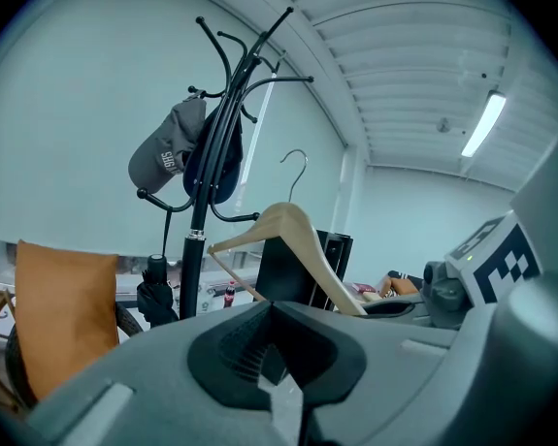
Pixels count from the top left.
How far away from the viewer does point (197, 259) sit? 31.5 cm or so.
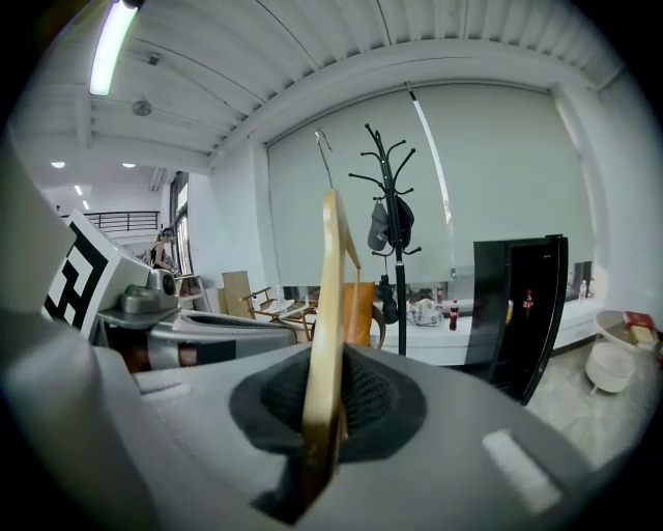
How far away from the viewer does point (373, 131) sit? 115.1 cm or so.
